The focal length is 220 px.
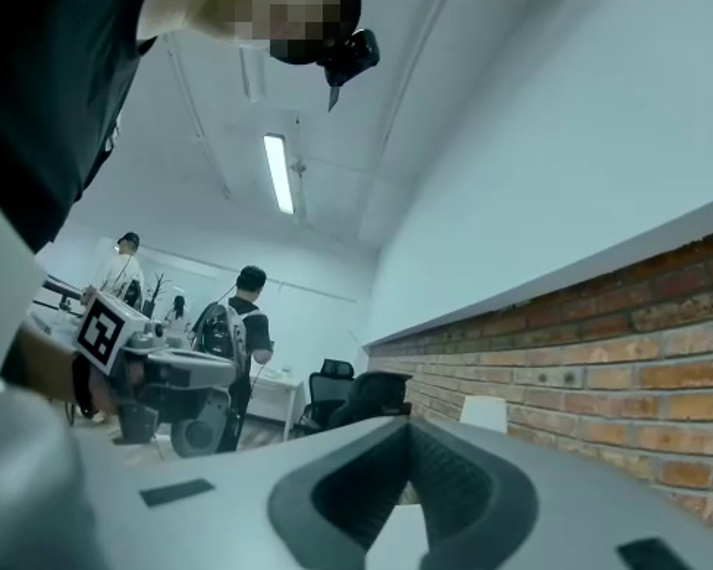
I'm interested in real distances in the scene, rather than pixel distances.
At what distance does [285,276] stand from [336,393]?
6.777 feet

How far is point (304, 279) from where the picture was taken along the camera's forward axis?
346.3cm

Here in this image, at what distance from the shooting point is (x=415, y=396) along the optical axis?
1.195 m

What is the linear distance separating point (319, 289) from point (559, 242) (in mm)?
3276

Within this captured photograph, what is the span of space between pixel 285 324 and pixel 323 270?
1005 millimetres

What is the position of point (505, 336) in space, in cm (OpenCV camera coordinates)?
(46.5, 15.8, 58.0)

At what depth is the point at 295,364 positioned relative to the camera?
3.032 metres

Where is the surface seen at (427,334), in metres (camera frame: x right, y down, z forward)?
(0.421, 0.299, 1.252)

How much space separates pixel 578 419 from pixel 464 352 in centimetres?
54.8

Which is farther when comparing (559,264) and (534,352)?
(534,352)

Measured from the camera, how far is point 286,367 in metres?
3.000

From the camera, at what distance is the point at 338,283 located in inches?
138.69

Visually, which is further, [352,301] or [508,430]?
[352,301]

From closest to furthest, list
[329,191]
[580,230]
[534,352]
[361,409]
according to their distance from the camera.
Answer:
[580,230]
[534,352]
[361,409]
[329,191]

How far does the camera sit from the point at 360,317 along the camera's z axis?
11.127ft

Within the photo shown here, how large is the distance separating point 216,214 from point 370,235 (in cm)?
259.0

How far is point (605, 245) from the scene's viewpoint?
0.722 feet

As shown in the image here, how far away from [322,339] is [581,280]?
3.149m

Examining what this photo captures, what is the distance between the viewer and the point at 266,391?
105.89 inches

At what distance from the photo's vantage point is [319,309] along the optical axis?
10.961ft

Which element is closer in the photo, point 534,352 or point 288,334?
point 534,352

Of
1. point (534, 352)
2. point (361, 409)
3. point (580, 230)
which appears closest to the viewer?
point (580, 230)

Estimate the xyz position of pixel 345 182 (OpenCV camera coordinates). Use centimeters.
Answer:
(-16.8, -127.4, 270.4)
